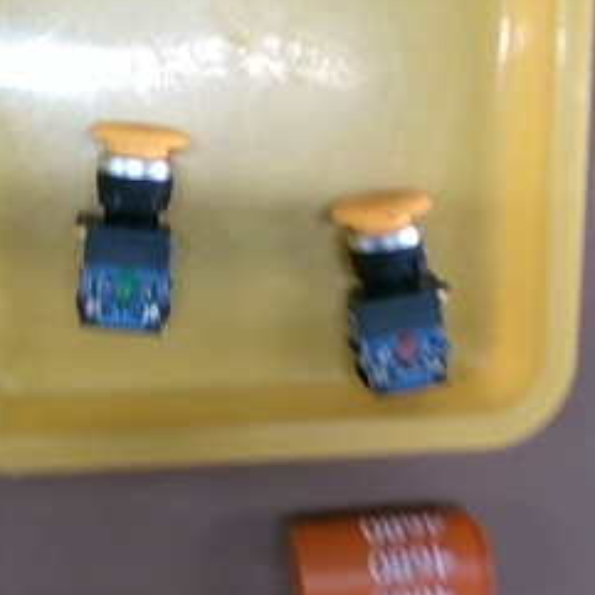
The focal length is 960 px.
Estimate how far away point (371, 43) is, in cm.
38.3
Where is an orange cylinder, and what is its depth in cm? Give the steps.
Location: (403, 564)
Opposite edges: (292, 575), (489, 557)
Apparent size = √((489 − 292)² + (575 − 557)²) = 198 px
Physical size ≈ 8.3 cm
Depth = focal length × physical size ÷ apparent size = 960 × 8.3 ÷ 198 = 40.2 cm
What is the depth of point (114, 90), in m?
0.378
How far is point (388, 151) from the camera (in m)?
0.394
